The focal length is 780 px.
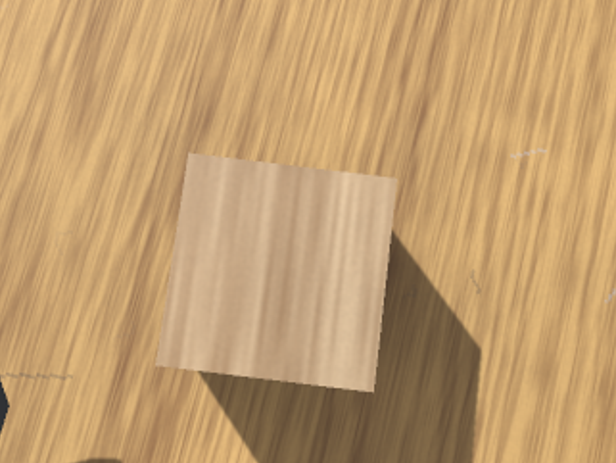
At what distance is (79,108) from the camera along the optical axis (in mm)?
138

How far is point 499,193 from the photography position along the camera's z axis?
0.135 meters

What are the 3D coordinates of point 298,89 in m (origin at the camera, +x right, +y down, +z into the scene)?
(-0.002, -0.025, 0.138)

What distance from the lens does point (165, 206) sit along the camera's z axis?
0.443 ft

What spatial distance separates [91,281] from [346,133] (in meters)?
0.051

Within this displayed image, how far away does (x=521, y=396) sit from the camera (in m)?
0.130

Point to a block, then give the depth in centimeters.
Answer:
(279, 273), 10.4 centimeters

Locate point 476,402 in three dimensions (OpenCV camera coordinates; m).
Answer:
(0.028, 0.029, 0.130)

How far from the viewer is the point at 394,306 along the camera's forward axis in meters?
0.132

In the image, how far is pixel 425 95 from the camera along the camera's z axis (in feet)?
0.451

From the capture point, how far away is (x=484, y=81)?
0.138 meters

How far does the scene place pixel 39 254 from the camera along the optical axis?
0.134 meters
